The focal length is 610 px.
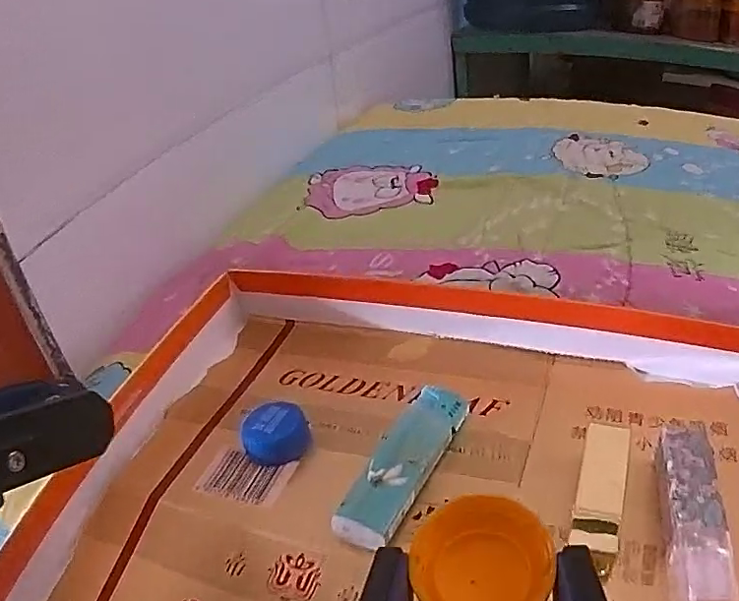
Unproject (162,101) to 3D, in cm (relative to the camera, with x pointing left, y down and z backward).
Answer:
(16.2, -15.5, -43.0)

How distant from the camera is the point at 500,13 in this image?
106.3 cm

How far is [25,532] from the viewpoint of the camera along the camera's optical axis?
0.702 feet

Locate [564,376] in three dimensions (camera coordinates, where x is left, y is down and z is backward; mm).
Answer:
(-91, 35, -272)

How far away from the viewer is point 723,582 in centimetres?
15.3

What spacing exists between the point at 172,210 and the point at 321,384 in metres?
0.235

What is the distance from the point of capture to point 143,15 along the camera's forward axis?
0.392 m

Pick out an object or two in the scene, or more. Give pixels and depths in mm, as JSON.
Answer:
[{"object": "gold lighter", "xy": [603, 483], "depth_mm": 196}, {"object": "teal lighter", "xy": [403, 462], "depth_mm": 228}, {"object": "box", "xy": [492, 302], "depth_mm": 286}, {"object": "blue cap", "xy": [274, 430], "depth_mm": 252}, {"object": "glittery lighter", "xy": [694, 512], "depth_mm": 176}, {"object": "orange cap", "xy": [481, 564], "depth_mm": 111}]

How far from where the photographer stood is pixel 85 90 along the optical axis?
357mm

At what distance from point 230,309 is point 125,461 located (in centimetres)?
11.0

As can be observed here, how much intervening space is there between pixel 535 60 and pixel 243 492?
6.059 feet

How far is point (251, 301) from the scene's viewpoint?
0.350 m

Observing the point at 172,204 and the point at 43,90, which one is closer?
the point at 43,90

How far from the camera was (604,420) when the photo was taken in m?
0.245

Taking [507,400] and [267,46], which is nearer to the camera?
[507,400]

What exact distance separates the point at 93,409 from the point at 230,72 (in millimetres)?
414

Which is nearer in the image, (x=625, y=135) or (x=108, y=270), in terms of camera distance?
(x=108, y=270)

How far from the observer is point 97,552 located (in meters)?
0.231
